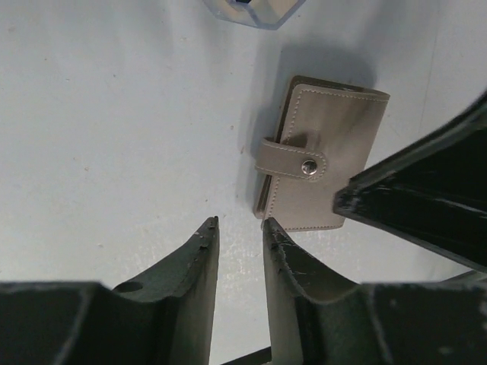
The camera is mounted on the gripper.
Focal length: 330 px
**Distance from the end of the fingers to the grey-taupe card holder located at (x=313, y=155), please. In inches, please. Roughly is fine.**
3

